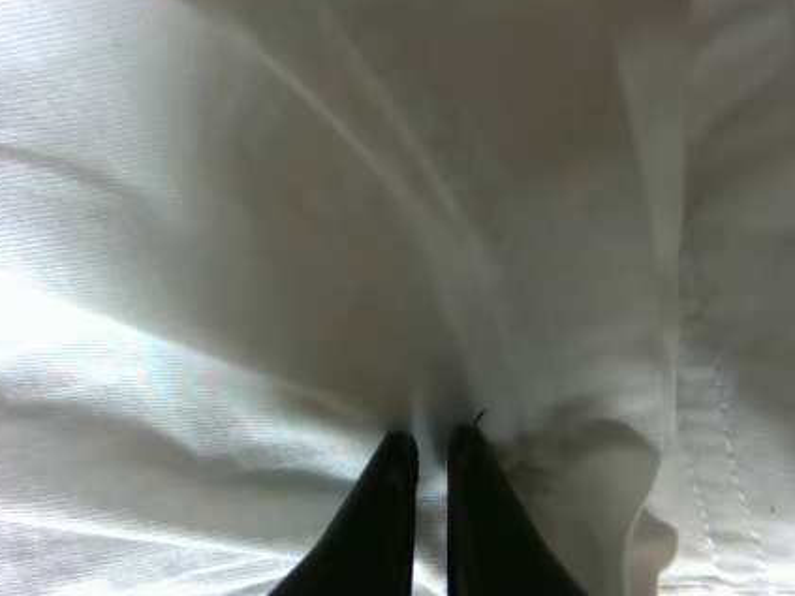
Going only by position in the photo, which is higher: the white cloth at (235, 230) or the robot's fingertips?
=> The white cloth at (235, 230)
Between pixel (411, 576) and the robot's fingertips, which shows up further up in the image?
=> The robot's fingertips
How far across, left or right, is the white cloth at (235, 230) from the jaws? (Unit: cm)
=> Left by 2.7 centimeters
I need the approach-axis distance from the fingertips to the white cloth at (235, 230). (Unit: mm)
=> About 7 millimeters
